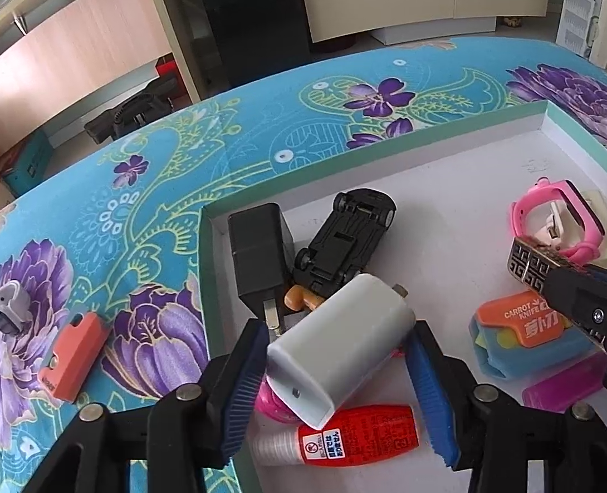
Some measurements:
Find the difference in distance from the camera, point column 239, row 65 versus point column 597, row 188. about 0.907 m
distance from camera to point column 551, row 265? about 0.121 m
Work out how far point column 393, row 300 is from the camera's viewpoint. about 0.102 m
At what distance from the camera does point column 590, row 36 appear? about 0.947 m
How far do you reckon point column 551, row 265 is from point column 324, row 138? about 0.202 m
Is distance camera to point column 142, row 380 smaller than 0.09 m? Answer yes or no. no
